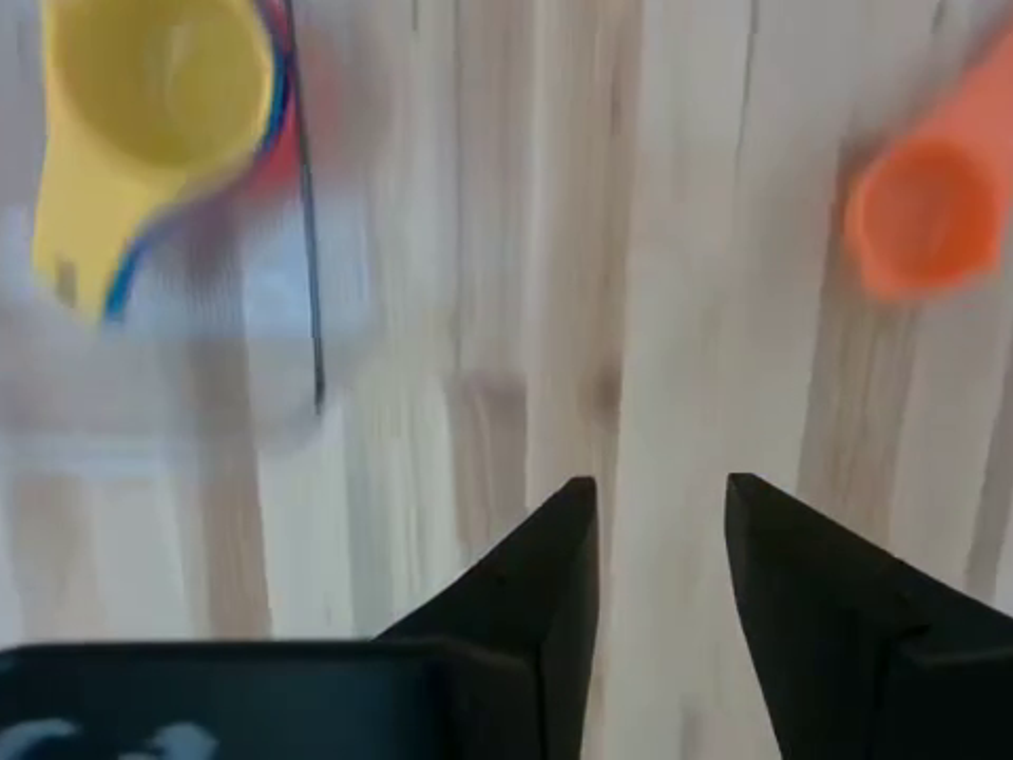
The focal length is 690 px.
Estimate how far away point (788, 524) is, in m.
0.086
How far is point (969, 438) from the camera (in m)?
0.326
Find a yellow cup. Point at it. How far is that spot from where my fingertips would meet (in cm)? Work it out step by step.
Where the fingertips would meet: pixel (660, 507), depth ≈ 11.0 cm
Yellow cup: pixel (157, 64), depth ≈ 25.0 cm
Ahead = object depth - fingertip depth = 25.0 - 11.0 = 14.0 cm
Right of the fingertips ≈ -17.3 cm
Down from the fingertips ≈ -13.8 cm
Straight-line distance = √(ahead² + right² + down²) = √(14.0² + (-17.3)² + (-13.8)²) = 26.2 cm
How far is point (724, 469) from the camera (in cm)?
33.1
